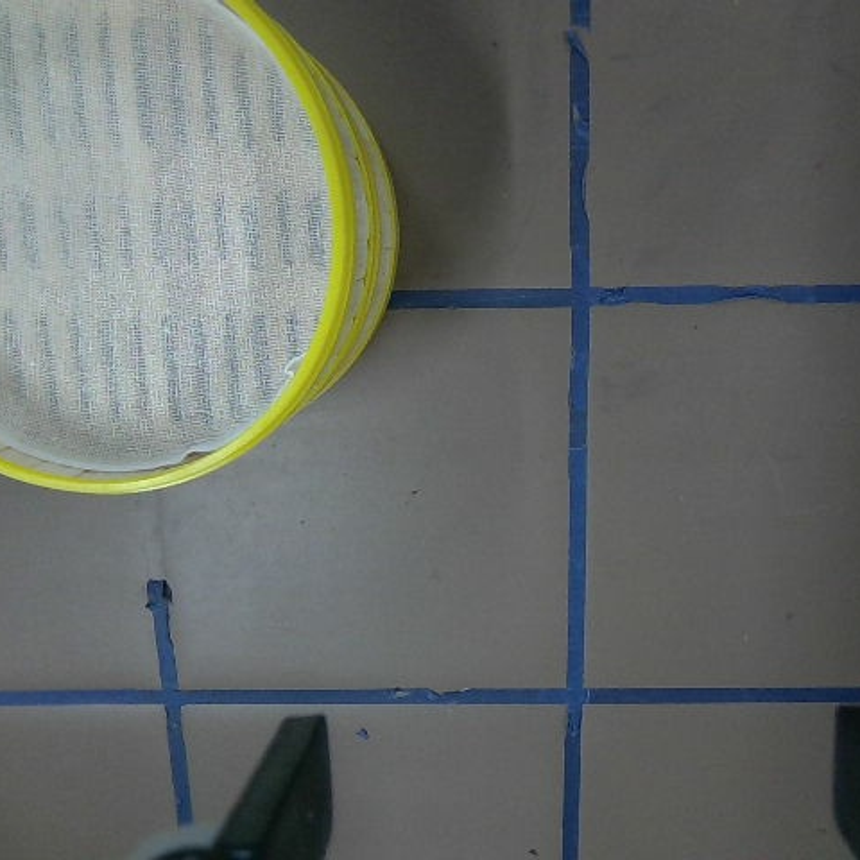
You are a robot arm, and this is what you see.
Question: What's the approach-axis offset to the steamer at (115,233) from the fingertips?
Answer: About 213 millimeters.

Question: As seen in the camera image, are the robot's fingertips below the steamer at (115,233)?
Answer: Yes.

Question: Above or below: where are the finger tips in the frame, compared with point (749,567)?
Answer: Below.

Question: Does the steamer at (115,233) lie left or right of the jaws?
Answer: Left.

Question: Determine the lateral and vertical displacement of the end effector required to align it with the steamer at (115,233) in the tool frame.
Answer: Left 185 millimeters; up 120 millimeters.

